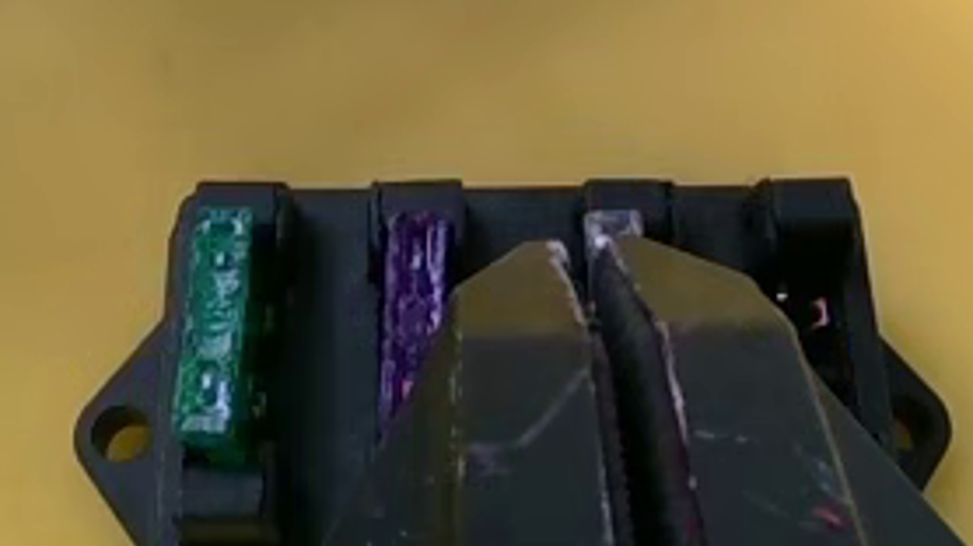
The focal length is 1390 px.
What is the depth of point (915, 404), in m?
0.134
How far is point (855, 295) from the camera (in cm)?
13.1
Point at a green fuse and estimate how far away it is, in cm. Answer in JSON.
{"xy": [218, 393], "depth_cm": 12.0}
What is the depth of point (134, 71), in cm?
15.9
